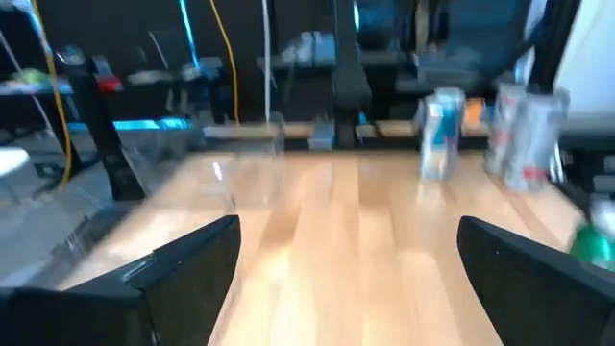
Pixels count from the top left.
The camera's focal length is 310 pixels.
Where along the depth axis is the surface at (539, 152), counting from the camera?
19.4 in
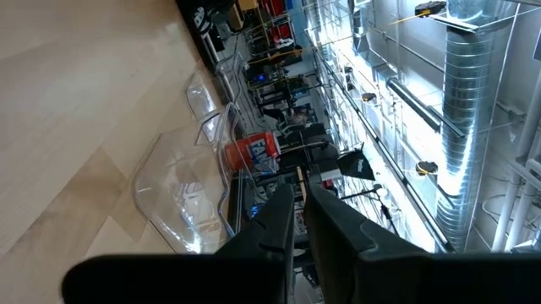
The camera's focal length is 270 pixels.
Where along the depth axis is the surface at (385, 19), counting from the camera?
153.8 in
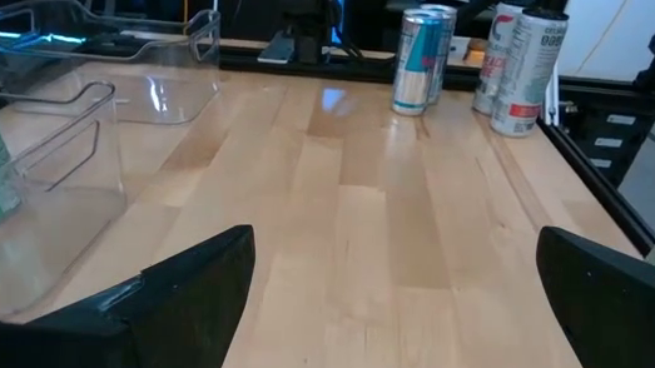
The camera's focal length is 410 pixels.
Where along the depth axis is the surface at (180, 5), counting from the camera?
103.6 in
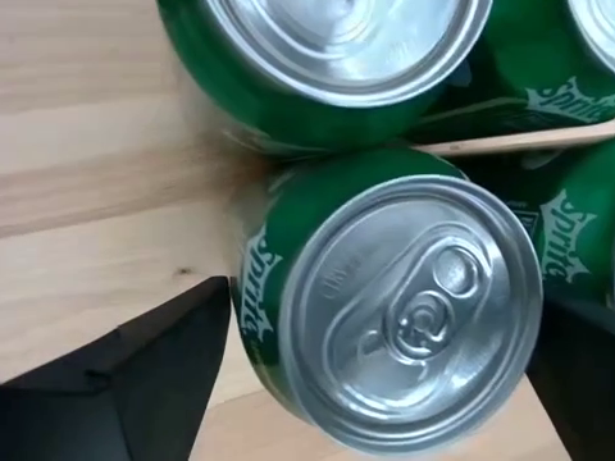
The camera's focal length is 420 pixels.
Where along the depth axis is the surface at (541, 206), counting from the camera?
4.2 in
